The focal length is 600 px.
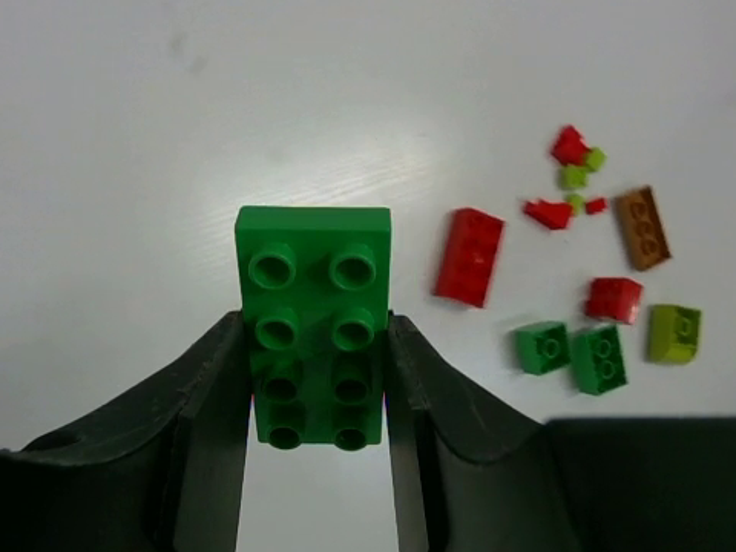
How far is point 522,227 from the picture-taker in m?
0.448

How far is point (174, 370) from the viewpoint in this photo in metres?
0.104

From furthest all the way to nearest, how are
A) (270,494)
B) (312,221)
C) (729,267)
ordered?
1. (729,267)
2. (270,494)
3. (312,221)

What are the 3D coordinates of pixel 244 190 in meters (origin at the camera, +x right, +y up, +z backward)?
(-0.076, 0.052, -0.364)

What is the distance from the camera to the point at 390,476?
40.4 cm

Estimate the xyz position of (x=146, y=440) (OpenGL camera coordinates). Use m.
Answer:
(-0.027, -0.020, -0.072)

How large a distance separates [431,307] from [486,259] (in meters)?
0.050

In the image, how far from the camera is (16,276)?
0.314 m

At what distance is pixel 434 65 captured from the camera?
418 mm

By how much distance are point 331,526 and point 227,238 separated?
194 millimetres

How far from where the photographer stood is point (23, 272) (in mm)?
316

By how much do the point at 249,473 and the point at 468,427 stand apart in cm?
31.5

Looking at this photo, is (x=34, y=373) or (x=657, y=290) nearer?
(x=34, y=373)

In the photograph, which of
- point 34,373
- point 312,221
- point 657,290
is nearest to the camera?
point 312,221

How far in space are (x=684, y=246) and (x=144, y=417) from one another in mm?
529

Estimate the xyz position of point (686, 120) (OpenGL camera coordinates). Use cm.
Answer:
(27.4, 13.4, -51.8)

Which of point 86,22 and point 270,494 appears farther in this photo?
point 270,494

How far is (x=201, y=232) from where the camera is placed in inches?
13.93

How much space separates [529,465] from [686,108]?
1.856 feet

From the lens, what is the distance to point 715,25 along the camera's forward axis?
0.534 m

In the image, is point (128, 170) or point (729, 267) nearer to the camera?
point (128, 170)

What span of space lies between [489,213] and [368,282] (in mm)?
330

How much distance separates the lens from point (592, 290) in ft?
1.547
